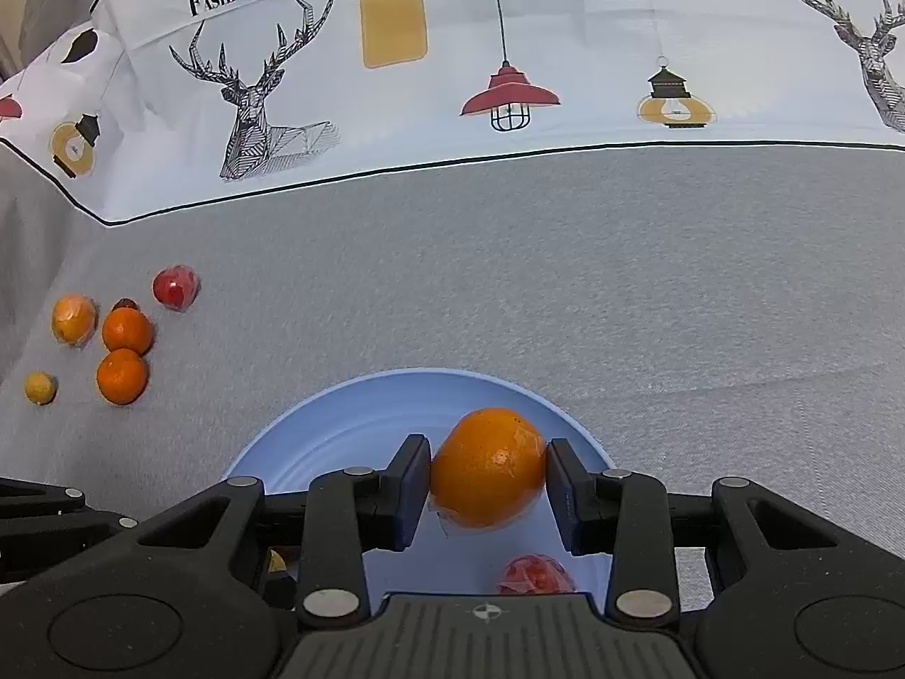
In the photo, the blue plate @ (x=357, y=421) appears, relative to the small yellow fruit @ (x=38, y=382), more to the right.
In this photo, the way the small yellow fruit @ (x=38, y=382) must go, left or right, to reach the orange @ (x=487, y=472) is right.
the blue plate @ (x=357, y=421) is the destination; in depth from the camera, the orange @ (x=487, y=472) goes farther
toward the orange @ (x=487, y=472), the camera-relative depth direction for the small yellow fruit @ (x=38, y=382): closer
